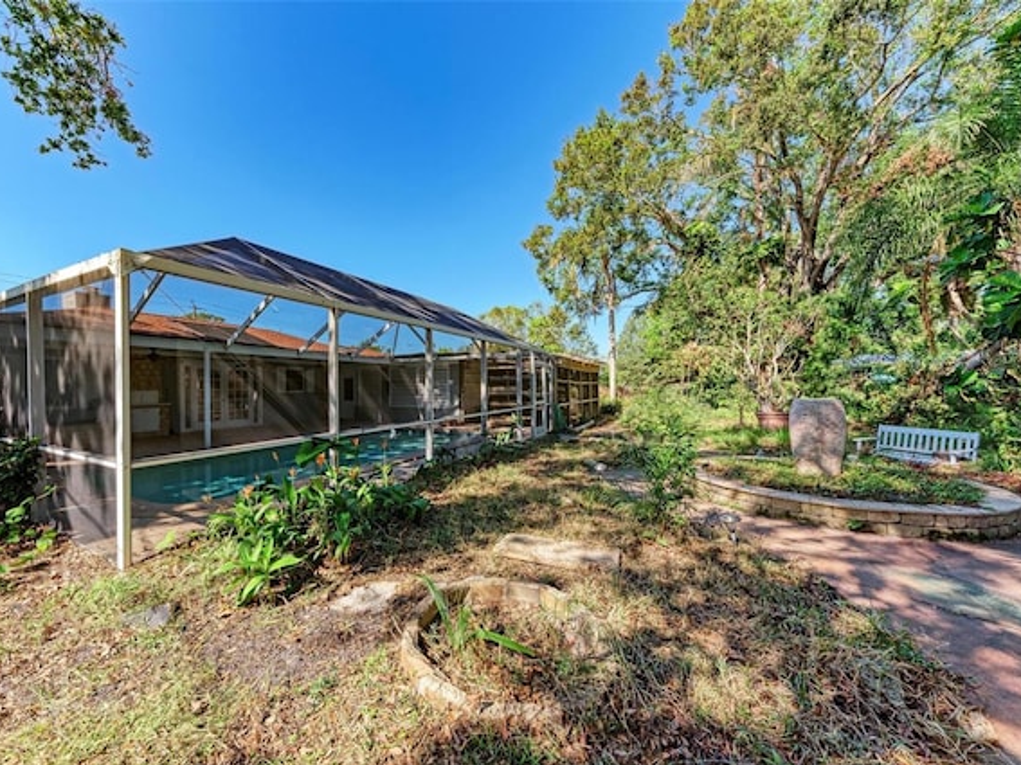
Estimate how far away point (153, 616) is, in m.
2.543
